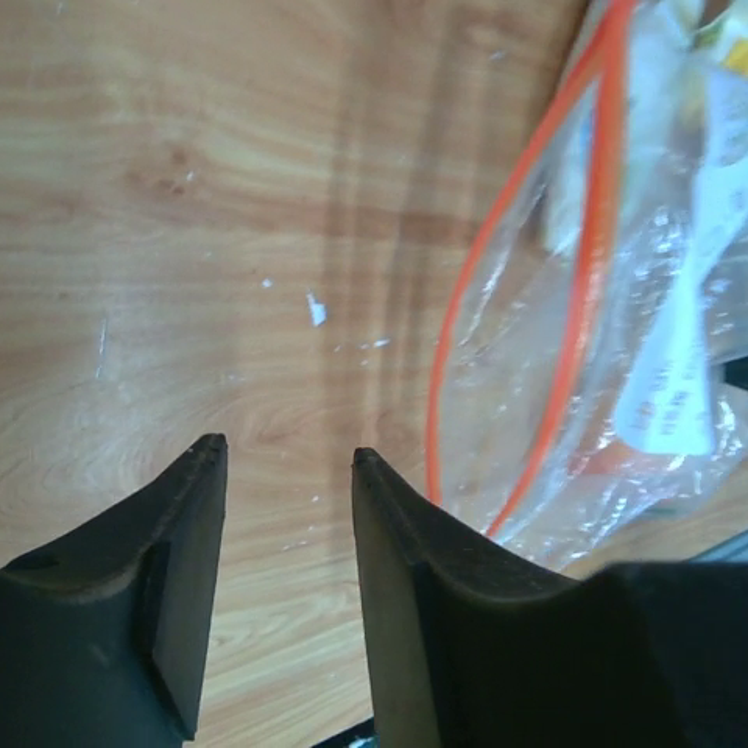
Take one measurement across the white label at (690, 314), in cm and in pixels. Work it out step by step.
Physical span ≈ 13.2 cm
Opposite edges: (659, 452), (744, 81)
Span in the image = √((744 - 659)² + (452 - 81)²) = 381 px
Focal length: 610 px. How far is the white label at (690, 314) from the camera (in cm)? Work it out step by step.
Distance from the camera = focal length · physical span / span in the image = 610 · 13.2 / 381 = 21.1 cm
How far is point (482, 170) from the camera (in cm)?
30.4
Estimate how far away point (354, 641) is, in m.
0.32
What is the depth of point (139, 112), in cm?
20.4
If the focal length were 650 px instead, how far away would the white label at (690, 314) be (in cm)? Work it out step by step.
Distance from the camera = focal length · physical span / span in the image = 650 · 13.2 / 381 = 22.5 cm
